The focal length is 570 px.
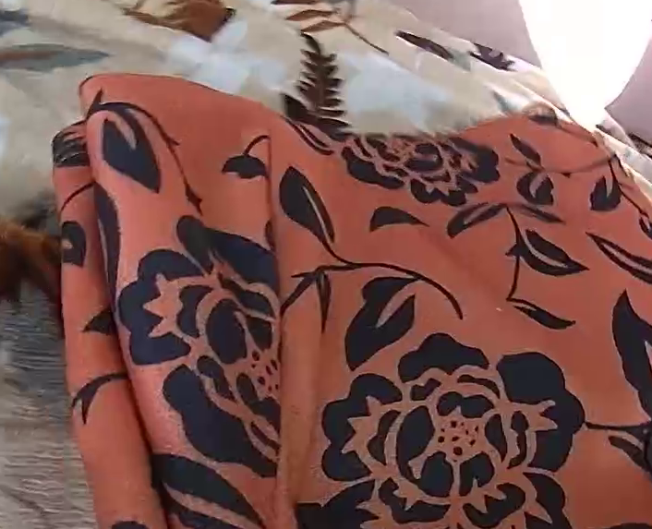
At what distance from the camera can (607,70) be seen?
66.2 cm

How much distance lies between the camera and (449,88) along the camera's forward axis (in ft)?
1.603

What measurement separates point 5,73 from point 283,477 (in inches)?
9.84

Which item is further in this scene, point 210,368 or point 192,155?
point 192,155

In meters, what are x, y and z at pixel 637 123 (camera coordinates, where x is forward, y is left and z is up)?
(0.711, -0.450, 0.218)

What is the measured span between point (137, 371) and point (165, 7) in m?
0.326

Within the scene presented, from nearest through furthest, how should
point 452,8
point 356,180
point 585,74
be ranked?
point 356,180 < point 452,8 < point 585,74

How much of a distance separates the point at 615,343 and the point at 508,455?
6.4cm

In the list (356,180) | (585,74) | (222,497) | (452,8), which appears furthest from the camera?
(585,74)

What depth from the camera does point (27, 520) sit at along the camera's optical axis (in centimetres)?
12.2

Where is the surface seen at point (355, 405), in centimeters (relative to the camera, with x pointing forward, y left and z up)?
(13.8, -0.8, -3.5)

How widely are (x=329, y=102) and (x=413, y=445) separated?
27.6 cm

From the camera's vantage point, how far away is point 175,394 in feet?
0.325

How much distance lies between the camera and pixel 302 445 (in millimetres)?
124

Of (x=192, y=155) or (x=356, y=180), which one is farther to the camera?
(x=356, y=180)

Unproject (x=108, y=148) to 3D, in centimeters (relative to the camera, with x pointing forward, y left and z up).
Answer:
(12.8, 5.1, 3.0)

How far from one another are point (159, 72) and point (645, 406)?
28.9cm

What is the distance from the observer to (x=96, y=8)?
0.294m

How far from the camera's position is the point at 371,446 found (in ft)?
0.439

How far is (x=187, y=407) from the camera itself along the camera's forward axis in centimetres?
9.9

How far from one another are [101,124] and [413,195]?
0.110 meters

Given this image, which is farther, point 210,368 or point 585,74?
point 585,74

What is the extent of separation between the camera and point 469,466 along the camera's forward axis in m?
0.138
